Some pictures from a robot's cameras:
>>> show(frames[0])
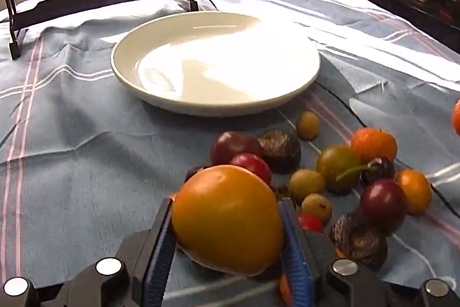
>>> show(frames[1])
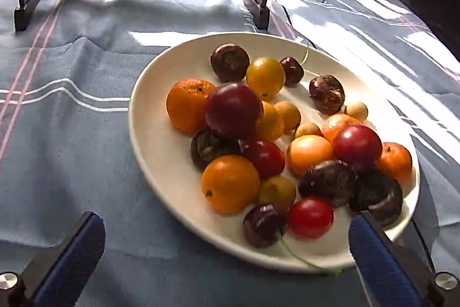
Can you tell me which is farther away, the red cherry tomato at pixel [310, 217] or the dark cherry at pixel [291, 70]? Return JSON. {"value": "dark cherry"}
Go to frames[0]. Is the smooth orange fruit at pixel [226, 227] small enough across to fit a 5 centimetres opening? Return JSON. {"value": true}
